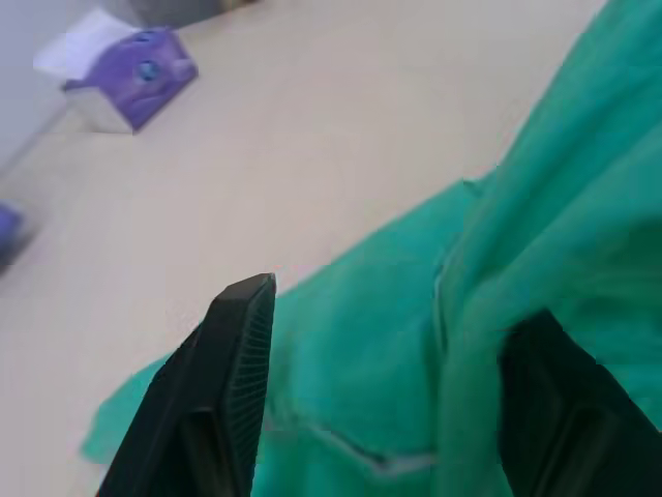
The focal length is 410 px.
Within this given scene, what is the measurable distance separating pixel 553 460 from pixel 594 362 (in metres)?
0.017

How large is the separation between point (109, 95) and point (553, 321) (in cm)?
47.9

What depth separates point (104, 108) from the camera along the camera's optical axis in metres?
0.430

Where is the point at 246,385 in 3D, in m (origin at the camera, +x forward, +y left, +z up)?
(0.072, 0.015, -0.024)

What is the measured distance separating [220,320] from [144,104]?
45.7cm

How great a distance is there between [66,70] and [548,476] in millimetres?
519

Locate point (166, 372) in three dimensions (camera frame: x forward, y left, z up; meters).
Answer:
(0.067, 0.027, -0.020)

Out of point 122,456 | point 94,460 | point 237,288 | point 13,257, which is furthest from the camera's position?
point 13,257

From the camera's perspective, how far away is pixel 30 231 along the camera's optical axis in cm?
35.6

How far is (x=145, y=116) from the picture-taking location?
43.5 cm

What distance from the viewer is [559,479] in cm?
6.5

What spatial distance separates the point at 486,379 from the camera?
0.227ft

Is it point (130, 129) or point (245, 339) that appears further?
point (130, 129)

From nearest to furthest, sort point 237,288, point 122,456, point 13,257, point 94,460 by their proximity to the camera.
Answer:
point 122,456 → point 237,288 → point 94,460 → point 13,257

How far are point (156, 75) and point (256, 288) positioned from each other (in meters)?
0.466

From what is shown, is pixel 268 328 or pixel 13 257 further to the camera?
pixel 13 257

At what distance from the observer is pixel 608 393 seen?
0.207 ft

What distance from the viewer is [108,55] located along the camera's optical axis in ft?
1.407

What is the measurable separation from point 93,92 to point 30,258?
0.638 feet

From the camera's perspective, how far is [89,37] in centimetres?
44.1

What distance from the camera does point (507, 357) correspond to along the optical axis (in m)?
0.067

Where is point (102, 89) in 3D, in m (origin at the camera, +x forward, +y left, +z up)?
(0.418, 0.237, 0.168)

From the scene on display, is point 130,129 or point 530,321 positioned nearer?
point 530,321
